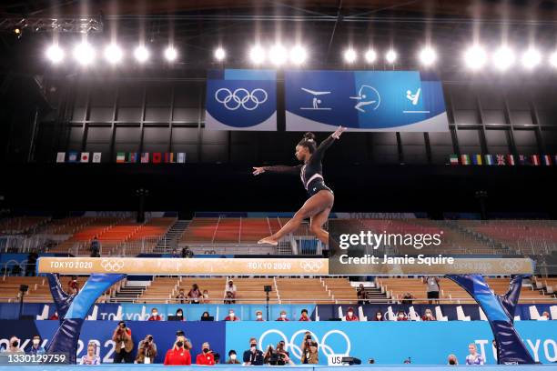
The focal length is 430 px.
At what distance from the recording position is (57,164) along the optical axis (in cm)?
1838

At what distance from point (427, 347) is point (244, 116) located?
787 cm

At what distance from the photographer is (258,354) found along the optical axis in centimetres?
918

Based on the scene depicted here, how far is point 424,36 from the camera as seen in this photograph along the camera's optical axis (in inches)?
742

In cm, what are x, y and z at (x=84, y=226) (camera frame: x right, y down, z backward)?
(-859, 183, -1917)

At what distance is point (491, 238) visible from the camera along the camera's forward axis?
1766 cm

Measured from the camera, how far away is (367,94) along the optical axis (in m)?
12.9

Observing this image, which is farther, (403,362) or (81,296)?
(403,362)

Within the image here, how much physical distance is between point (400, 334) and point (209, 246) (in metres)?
9.17

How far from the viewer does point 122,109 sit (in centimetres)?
2053

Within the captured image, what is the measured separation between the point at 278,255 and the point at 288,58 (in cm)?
759

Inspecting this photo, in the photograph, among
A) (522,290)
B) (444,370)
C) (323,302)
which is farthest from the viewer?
(522,290)

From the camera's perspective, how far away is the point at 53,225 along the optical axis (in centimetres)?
1948

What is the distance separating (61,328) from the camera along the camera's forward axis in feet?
23.8

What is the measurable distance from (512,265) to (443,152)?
13764 millimetres

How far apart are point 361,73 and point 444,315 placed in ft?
23.7

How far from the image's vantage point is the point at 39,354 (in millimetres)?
6500

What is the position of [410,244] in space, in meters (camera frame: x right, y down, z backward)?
(2.12, 0.94, -6.94)

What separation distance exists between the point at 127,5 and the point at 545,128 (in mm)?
19267

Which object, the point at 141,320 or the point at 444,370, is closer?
the point at 444,370

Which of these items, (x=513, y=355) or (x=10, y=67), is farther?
(x=10, y=67)

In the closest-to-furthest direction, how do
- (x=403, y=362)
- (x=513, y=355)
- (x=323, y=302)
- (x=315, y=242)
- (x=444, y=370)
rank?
(x=444, y=370), (x=513, y=355), (x=403, y=362), (x=323, y=302), (x=315, y=242)

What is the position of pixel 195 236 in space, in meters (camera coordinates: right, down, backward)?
(-3.43, 2.12, -17.89)
